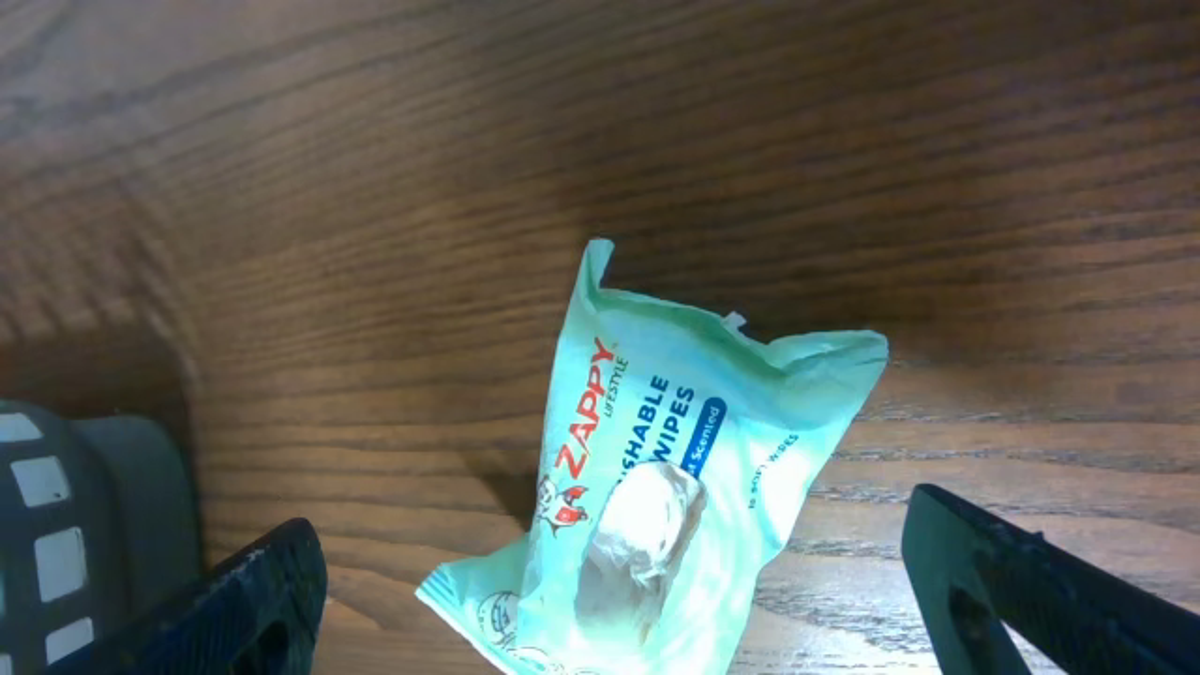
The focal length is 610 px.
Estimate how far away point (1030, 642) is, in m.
0.06
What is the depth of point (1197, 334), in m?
0.12
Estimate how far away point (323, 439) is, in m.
0.22
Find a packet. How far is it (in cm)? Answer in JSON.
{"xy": [698, 415], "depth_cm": 12.7}
